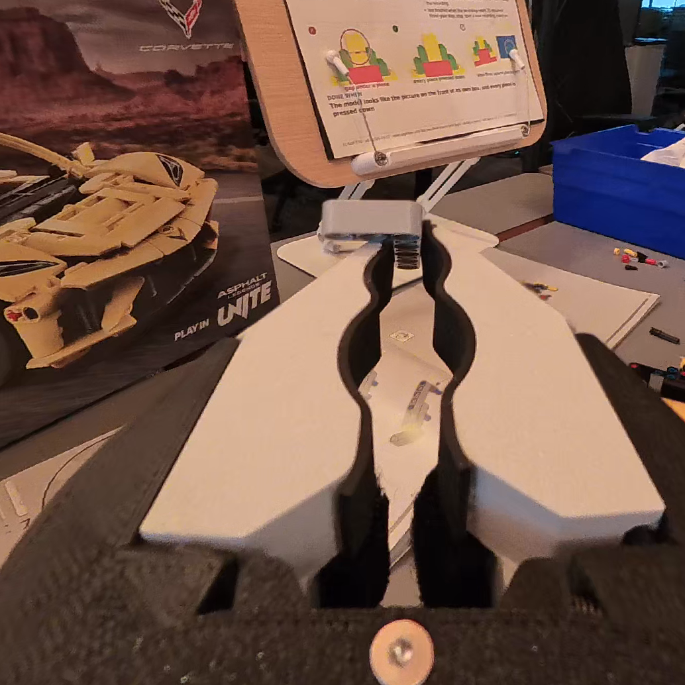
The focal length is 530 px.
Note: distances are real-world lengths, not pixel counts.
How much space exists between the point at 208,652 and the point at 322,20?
45.8 centimetres

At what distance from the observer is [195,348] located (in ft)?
1.440

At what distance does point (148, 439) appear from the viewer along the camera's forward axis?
0.270 ft

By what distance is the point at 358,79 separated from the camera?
0.428 m

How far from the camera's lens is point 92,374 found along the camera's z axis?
386mm

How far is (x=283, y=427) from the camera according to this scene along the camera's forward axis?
0.081 metres

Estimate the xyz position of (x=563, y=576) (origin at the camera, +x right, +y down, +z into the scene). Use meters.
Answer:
(0.025, 0.026, 0.061)

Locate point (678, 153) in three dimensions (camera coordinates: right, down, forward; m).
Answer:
(0.394, -0.223, 0.553)

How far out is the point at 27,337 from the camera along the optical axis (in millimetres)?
350

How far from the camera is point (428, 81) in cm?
46.3

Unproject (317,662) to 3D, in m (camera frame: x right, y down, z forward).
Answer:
(-0.002, 0.029, 0.054)

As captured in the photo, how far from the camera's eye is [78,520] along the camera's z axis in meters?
0.073

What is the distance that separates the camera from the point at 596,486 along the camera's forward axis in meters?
0.068
